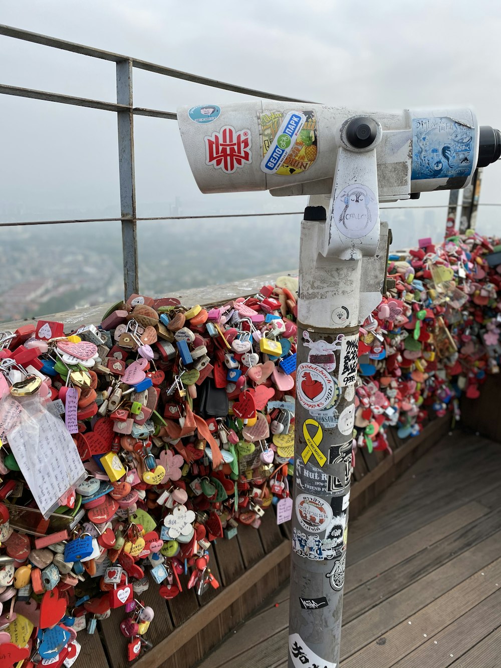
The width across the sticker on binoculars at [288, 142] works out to 88 mm.
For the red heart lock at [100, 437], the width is 64 mm.
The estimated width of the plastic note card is 90 mm.
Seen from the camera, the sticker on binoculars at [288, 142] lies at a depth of 925 mm.
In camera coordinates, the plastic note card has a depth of 1033 mm.
